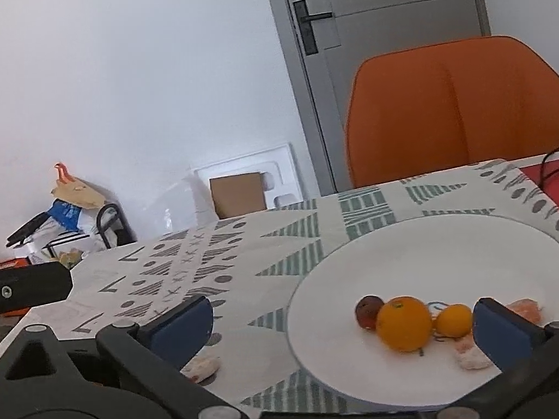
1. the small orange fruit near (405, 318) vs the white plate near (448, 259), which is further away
Between the white plate near (448, 259) and the small orange fruit near (405, 318), the one that lies farther from the camera is the white plate.
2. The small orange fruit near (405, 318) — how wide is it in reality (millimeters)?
The small orange fruit near (405, 318) is roughly 36 mm across.
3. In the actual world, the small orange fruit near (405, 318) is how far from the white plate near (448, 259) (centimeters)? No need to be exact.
The distance separating the small orange fruit near (405, 318) and the white plate near (448, 259) is roughly 10 cm.
